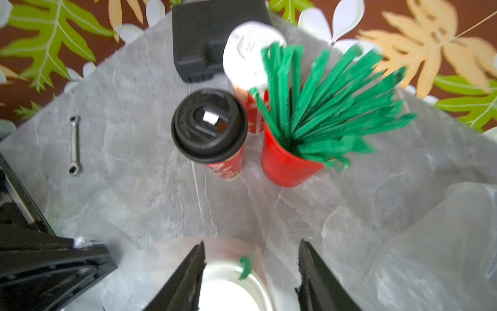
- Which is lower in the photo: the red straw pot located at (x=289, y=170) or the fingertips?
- The fingertips are lower in the photo.
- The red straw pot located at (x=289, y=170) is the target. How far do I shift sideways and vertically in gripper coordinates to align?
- The sideways and vertical offset from the gripper's axis to the red straw pot located at (x=289, y=170) is 0.057 m right and 0.040 m down.
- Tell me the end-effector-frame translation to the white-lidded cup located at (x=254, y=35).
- Approximately 0.007 m right, 0.117 m up and 0.211 m forward.
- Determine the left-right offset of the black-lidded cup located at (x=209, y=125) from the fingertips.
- It comes to 0.043 m left.
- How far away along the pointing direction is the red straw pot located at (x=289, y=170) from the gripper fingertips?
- 0.150 m or so.
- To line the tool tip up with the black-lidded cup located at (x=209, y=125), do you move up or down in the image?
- Go up.
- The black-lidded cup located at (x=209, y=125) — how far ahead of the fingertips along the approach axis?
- Around 0.121 m forward.
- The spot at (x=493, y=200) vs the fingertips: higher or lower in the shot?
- In the shot, the spot at (x=493, y=200) appears higher than the fingertips.
